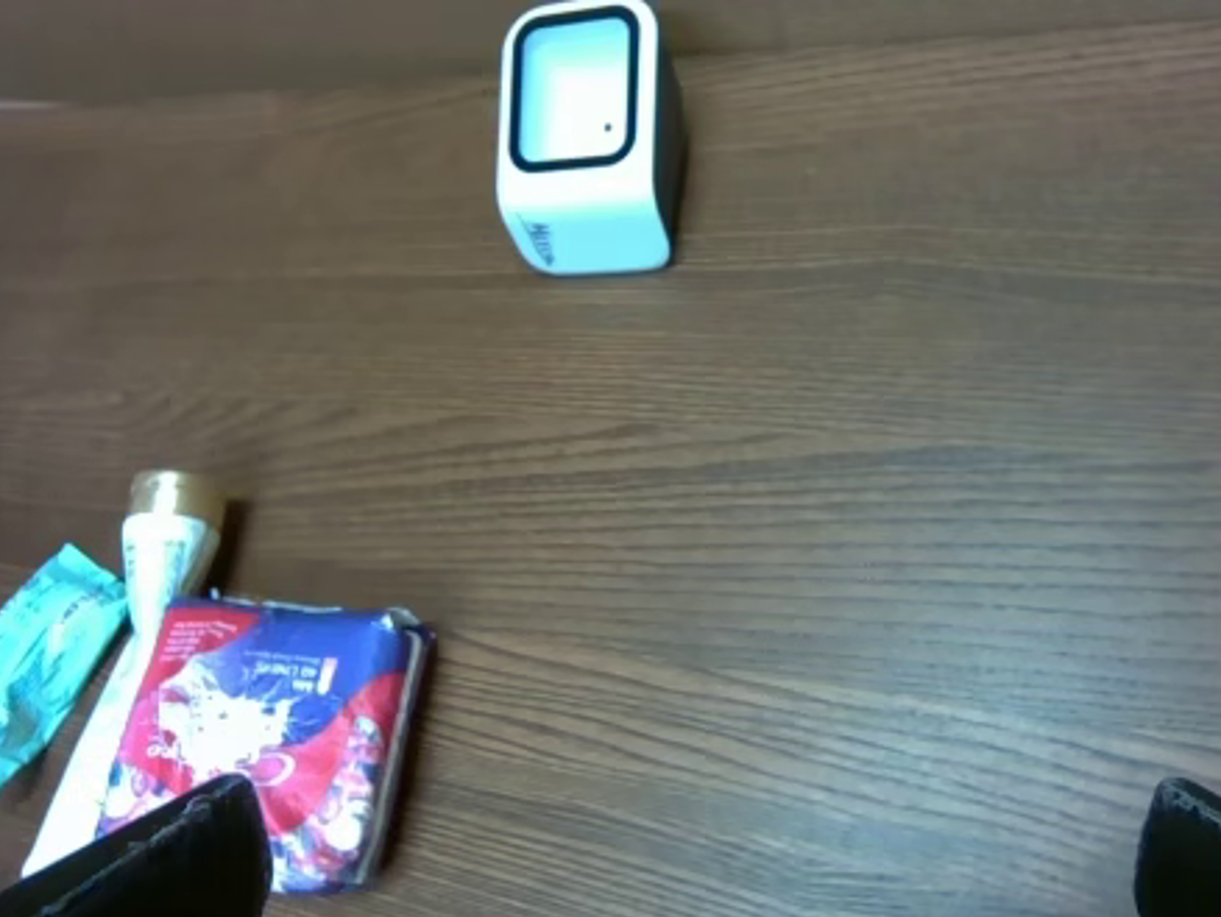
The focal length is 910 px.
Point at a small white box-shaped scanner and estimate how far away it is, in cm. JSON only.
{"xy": [589, 157], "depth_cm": 46.6}
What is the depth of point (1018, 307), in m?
0.442
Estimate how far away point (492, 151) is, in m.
0.582
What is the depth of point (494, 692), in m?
0.442
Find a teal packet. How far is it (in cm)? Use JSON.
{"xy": [57, 622], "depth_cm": 49.9}
